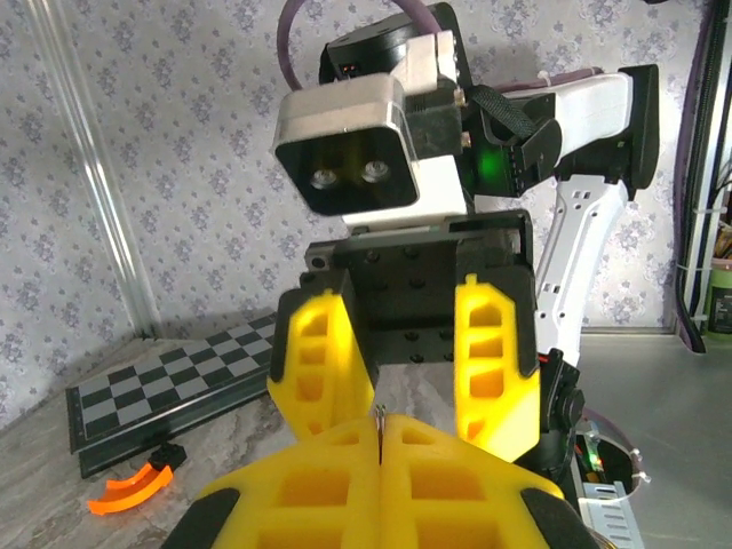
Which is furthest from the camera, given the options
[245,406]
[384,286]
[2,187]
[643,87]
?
[2,187]

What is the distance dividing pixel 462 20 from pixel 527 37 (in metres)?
0.095

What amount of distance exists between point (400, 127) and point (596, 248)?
386 mm

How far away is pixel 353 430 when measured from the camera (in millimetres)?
83

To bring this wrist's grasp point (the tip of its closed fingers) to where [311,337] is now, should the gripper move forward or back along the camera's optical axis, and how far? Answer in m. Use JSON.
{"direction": "forward", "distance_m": 0.069}

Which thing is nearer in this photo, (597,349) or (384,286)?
(384,286)

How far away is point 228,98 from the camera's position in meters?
0.763

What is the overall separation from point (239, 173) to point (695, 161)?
713mm

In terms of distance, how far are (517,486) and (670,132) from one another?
73.0 cm

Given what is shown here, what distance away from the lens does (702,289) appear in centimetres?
66.7

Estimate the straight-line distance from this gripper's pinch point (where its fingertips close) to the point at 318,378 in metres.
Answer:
0.066

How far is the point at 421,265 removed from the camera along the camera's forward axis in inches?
7.02

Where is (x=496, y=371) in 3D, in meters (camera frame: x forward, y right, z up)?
(0.139, 0.039, -0.030)

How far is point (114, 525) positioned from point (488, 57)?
0.762m

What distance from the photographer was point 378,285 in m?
0.188

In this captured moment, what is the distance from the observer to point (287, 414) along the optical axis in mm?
149

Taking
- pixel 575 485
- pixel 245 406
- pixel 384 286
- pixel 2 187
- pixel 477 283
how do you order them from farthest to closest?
pixel 2 187 → pixel 245 406 → pixel 575 485 → pixel 384 286 → pixel 477 283

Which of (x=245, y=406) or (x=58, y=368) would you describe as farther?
(x=58, y=368)

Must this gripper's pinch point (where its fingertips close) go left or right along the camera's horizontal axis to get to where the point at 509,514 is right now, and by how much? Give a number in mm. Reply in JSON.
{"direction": "right", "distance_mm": 17}

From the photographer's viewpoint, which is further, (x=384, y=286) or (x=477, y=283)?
(x=384, y=286)

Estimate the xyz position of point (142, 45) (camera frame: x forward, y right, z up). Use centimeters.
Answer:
(76.1, -39.3, 39.4)

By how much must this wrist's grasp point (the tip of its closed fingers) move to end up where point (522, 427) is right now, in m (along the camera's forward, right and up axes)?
(0.042, 0.044, -0.011)

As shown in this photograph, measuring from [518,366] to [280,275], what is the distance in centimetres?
76.7

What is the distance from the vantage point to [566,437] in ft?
1.485

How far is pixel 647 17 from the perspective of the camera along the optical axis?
585 mm

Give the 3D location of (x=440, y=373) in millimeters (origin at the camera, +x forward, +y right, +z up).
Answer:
(686, 106, -150)

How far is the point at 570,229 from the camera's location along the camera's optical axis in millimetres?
450
